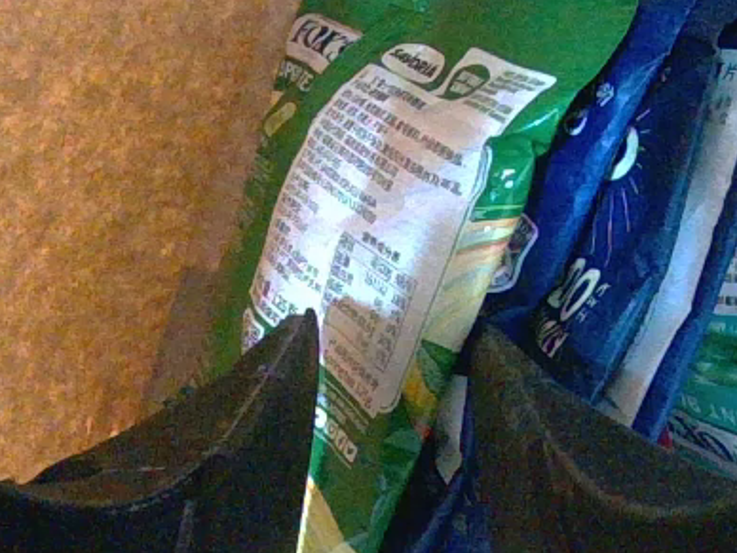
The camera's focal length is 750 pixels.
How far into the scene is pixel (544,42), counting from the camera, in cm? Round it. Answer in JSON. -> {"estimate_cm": 15}
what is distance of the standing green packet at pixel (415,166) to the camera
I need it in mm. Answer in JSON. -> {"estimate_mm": 157}
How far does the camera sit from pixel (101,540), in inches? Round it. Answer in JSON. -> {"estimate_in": 2}
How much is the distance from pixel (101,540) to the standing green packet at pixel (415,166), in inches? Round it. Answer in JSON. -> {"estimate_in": 5}
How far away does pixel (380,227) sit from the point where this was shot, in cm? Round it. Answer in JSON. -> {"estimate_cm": 16}
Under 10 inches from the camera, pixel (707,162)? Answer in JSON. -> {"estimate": true}
